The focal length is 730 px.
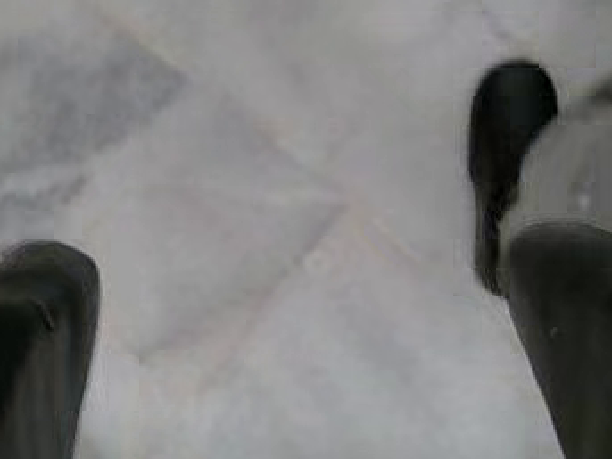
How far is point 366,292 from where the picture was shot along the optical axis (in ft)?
2.107

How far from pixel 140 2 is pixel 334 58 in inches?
6.93

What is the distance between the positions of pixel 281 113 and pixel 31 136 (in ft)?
0.765

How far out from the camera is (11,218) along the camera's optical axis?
66.9cm

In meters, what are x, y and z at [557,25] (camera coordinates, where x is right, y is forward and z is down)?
(0.199, 0.586, -0.162)

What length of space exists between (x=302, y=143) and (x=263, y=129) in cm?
3.6

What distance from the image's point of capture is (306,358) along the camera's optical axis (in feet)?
2.161

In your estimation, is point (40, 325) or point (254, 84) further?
point (254, 84)

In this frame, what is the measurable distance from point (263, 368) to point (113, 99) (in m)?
0.278

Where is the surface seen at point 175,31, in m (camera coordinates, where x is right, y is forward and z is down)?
(-0.113, 0.620, -0.172)

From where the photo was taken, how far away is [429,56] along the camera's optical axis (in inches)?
23.69

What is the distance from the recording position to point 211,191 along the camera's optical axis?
25.28 inches

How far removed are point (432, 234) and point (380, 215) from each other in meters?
0.047

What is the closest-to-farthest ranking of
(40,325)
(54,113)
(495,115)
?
(40,325), (495,115), (54,113)

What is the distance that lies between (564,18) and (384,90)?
151 millimetres

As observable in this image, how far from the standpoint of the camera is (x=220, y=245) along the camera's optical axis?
2.132 ft

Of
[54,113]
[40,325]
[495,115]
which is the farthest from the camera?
[54,113]

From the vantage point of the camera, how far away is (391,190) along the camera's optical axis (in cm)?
62.5

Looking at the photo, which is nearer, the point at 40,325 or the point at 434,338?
the point at 40,325

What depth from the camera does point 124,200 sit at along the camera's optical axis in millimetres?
653

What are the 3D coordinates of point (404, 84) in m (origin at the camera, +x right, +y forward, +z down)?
(0.081, 0.608, -0.120)

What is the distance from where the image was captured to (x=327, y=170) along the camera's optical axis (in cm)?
62.8

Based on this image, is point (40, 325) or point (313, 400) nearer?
point (40, 325)
